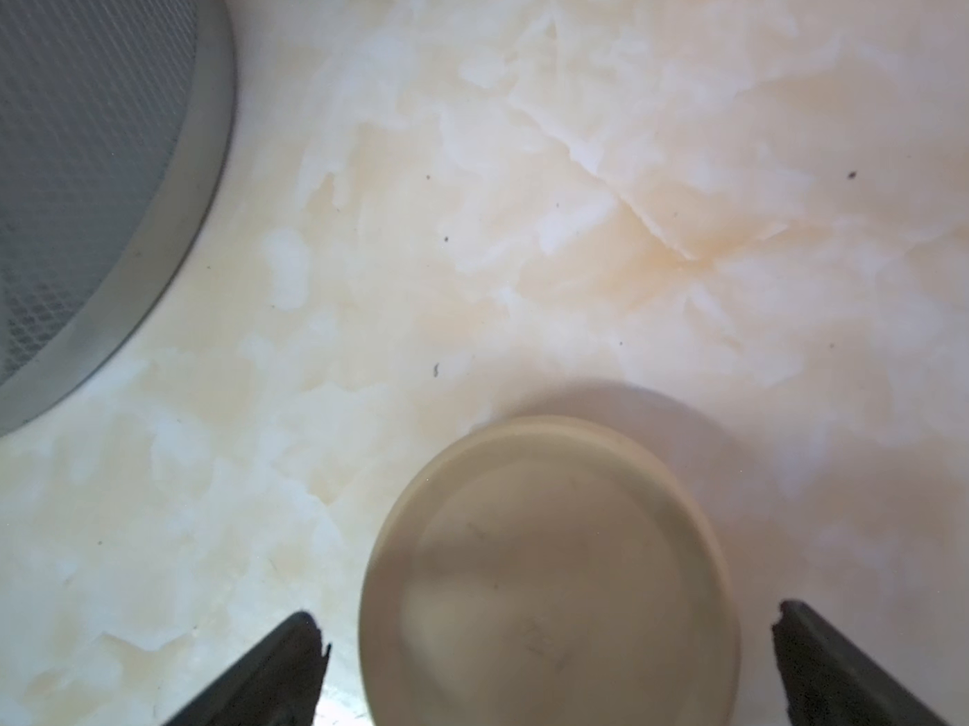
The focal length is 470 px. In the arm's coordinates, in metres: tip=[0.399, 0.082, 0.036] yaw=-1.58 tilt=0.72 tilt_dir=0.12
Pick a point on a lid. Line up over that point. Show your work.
Lid: pixel (551, 545)
Where the gripper would land: (555, 626)
Error right in the image ≈ -0.001 m
Error up in the image ≈ 0.015 m
Image right, in the arm's axes = (cos(yaw), sin(yaw)) = (cos(-1.58), sin(-1.58)) = (-0.009, -1.000)
Image up, in the arm's axes = (-sin(yaw), cos(yaw)) = (1.000, -0.009)
Move = error right × image right + error up × image up = -0.001 × (-0.009, -1.000) + 0.015 × (1.000, -0.009) = (0.015, 0.001) m
Goal = tip + move = (0.399, 0.082) + (0.015, 0.001) = (0.414, 0.083) m
Distance to move = √(0.015² + 0.001²) = 0.015 m
Already lined up (within 0.02 m)? 0.015 < 0.02, so yes
